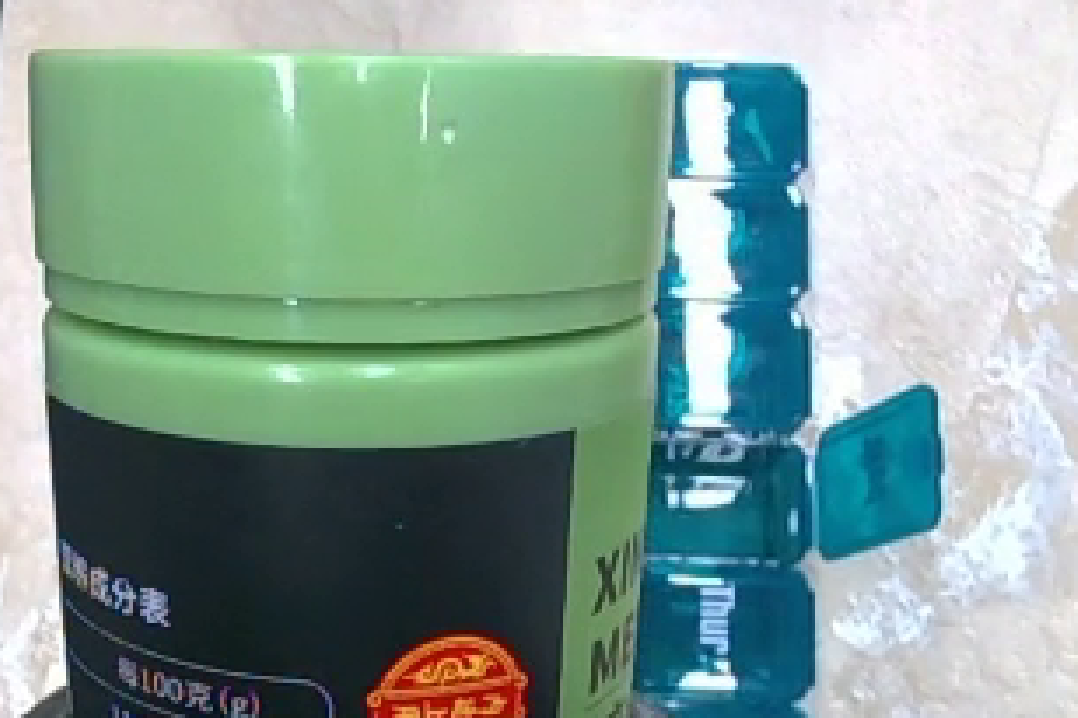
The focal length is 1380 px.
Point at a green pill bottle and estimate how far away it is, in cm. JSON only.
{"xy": [351, 341], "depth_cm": 9.0}
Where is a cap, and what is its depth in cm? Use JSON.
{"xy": [225, 197], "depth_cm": 8.8}
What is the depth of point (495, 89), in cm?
8.7
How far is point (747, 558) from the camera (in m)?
0.288
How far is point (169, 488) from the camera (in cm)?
9.7
